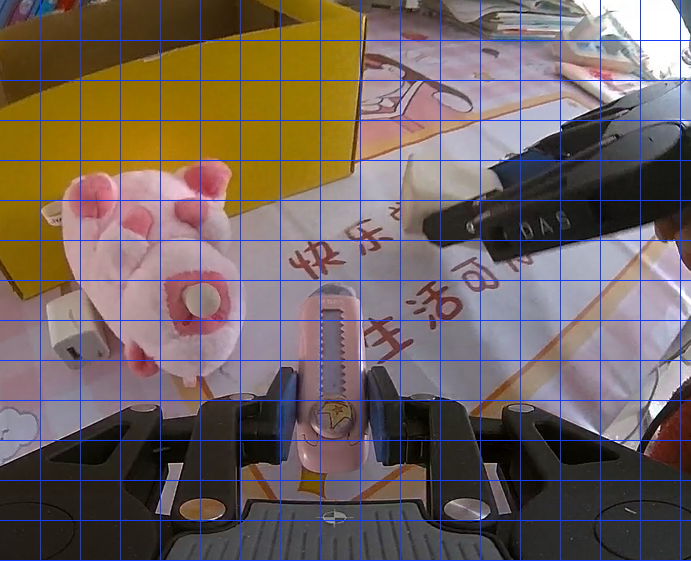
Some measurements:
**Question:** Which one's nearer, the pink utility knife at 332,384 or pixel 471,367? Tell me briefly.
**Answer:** The pink utility knife at 332,384, I think.

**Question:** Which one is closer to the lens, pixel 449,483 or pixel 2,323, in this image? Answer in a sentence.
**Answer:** Pretty sure it's pixel 449,483.

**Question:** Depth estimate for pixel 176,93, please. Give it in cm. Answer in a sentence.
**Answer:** Its depth is about 20 cm.

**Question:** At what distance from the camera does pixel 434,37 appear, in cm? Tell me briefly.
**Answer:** Looks like 55 cm.

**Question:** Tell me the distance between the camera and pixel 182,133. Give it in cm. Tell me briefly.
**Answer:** 22 cm from the camera.

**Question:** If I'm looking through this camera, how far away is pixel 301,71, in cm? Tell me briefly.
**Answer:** Roughly 23 cm.

